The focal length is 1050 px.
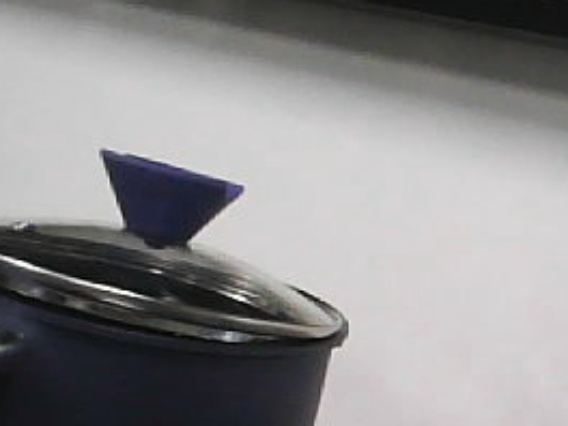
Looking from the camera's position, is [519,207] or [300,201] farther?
[300,201]

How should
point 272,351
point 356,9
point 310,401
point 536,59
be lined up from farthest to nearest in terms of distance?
point 356,9, point 536,59, point 310,401, point 272,351

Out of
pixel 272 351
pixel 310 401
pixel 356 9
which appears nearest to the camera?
pixel 272 351

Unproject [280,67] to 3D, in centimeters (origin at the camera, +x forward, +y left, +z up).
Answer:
(76.8, 0.1, 10.3)

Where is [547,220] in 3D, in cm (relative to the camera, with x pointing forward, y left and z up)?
(63.3, -16.1, -0.4)

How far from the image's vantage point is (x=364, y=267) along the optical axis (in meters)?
0.715

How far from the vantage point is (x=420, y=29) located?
2.284ft

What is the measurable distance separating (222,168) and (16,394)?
416 mm

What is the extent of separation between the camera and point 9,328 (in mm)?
394

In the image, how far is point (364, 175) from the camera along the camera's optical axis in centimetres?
71.8

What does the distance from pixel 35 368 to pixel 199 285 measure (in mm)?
75

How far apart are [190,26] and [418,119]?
8.70 inches

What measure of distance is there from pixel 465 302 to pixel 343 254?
0.333 feet

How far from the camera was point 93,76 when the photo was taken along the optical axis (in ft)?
2.930

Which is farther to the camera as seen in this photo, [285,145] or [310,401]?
[285,145]

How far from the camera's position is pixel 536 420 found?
63.2 centimetres

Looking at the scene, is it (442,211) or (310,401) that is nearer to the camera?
(310,401)

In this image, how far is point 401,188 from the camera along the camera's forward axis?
699 millimetres

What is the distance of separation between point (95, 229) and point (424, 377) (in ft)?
0.978

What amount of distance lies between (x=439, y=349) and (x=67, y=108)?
403 millimetres

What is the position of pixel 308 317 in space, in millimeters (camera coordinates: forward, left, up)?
(450, -10, -45)

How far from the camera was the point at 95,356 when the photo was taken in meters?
0.391

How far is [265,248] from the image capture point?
2.528ft
